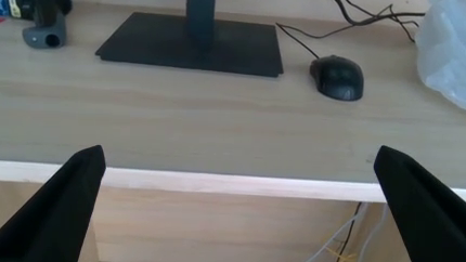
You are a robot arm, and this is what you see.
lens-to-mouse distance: 0.376m
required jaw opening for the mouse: 0.056m
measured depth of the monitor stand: 0.457m
